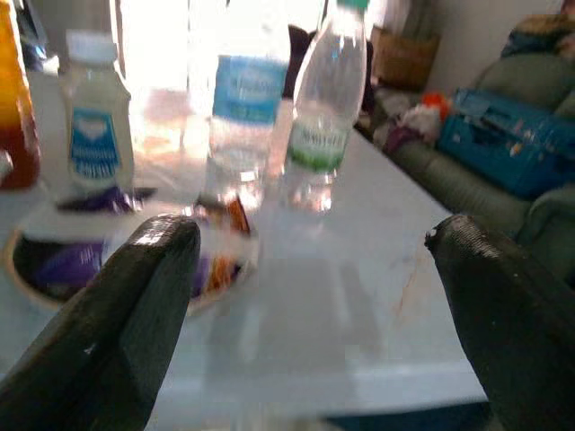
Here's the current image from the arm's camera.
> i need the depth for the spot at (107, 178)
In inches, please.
13.1
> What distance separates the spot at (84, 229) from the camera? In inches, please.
9.0
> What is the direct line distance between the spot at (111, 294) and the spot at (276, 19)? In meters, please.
0.275
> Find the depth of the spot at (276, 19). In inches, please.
11.1
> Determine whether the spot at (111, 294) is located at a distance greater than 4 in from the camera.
No.
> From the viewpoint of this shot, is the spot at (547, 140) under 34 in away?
No.
